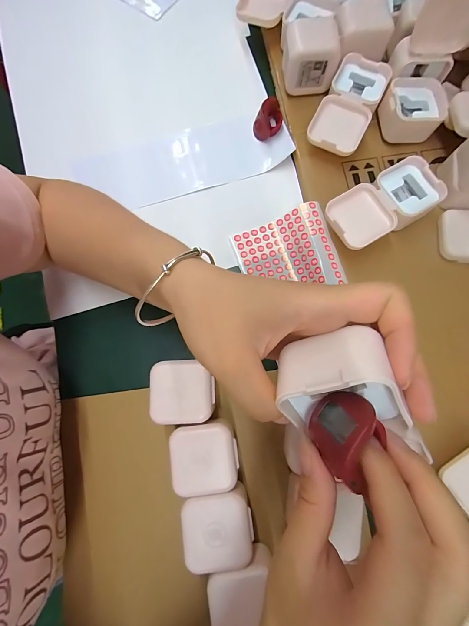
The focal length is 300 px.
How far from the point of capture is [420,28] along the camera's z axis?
289 mm

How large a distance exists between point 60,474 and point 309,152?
0.403m

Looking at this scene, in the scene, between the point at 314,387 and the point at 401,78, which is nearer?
the point at 314,387

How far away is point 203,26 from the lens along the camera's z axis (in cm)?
45.9

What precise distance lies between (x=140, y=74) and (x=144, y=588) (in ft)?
2.144

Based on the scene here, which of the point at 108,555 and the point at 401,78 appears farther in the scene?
the point at 401,78

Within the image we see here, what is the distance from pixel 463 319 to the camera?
0.306m

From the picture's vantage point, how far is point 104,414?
311 millimetres

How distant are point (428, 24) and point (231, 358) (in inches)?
14.62

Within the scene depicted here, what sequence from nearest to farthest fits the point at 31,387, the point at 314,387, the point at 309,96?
the point at 314,387, the point at 31,387, the point at 309,96

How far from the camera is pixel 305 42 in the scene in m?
0.315

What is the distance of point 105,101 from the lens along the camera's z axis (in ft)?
1.641

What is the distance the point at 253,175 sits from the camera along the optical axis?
35.8 centimetres

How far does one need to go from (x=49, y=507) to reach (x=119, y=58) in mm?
584

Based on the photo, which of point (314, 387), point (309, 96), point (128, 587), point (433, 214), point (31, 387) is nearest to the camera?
point (314, 387)

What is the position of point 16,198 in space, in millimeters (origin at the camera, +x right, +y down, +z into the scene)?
(-165, -87, 230)

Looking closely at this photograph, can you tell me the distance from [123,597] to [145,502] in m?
0.076

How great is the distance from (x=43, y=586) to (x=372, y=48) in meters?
0.573

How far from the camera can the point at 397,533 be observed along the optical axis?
0.115 meters

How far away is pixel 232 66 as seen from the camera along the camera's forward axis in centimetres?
52.6

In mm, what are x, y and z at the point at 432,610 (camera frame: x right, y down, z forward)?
(72, 108, 110)

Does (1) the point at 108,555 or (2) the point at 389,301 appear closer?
(2) the point at 389,301

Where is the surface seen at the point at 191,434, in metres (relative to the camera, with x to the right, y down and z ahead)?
(-0.037, 0.103, 0.259)
